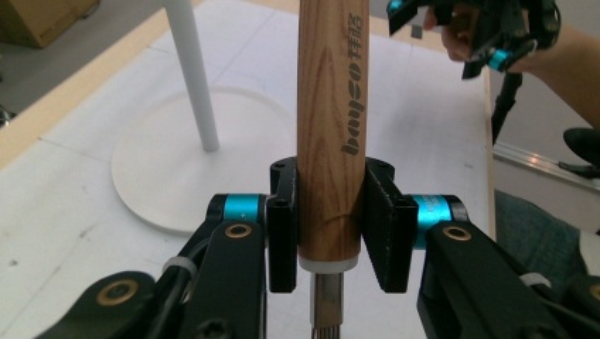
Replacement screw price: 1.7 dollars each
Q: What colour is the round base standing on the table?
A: The round base is white.
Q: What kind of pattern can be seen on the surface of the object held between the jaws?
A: Wood grain with dark lettering
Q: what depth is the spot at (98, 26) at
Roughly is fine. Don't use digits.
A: fifty-nine inches
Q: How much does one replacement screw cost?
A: 1.7 dollars
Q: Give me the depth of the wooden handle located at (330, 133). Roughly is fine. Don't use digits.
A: three inches
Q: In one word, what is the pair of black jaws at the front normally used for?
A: Gripping
